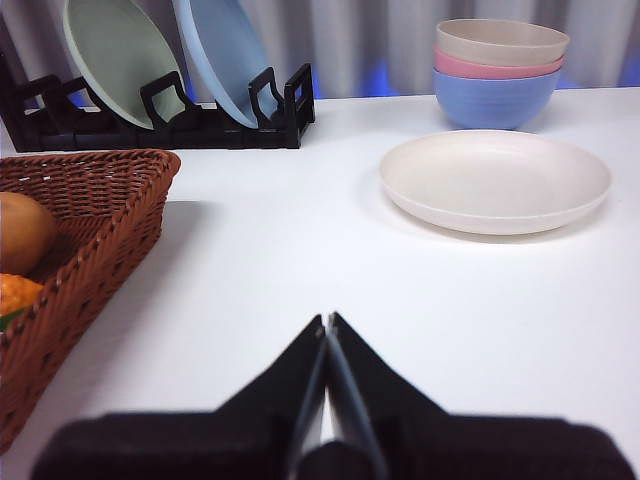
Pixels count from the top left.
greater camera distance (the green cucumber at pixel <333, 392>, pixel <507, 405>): no green cucumber in this image
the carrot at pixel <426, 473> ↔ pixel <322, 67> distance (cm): not in this picture
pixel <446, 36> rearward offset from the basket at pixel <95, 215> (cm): 9
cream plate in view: yes
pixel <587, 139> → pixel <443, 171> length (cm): 20
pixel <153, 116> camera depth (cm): 59
